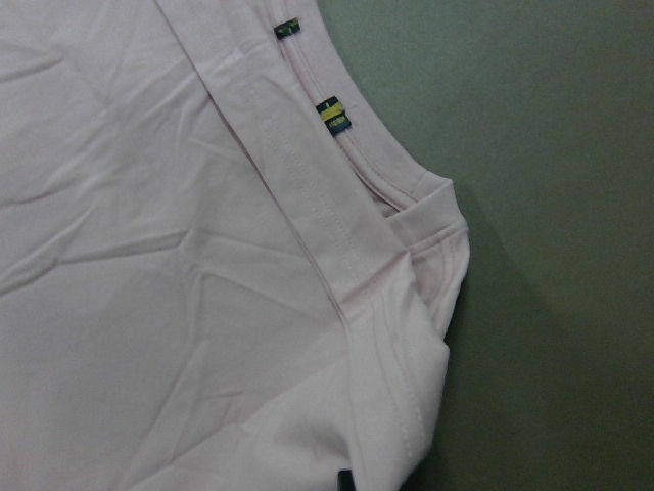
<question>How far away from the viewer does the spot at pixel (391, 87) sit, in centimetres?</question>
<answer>Close to 22.5 centimetres.</answer>
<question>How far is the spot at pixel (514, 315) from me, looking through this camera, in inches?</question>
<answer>Looks like 8.3 inches.</answer>
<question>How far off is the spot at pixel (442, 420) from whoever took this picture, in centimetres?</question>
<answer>Looks like 21.4 centimetres.</answer>
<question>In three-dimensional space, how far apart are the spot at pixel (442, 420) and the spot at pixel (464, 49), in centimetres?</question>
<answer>Roughly 17.2 centimetres in a straight line.</answer>
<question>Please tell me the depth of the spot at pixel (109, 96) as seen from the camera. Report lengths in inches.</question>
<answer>I'd estimate 9.6 inches.</answer>
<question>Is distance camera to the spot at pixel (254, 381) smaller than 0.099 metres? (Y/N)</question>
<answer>N.</answer>
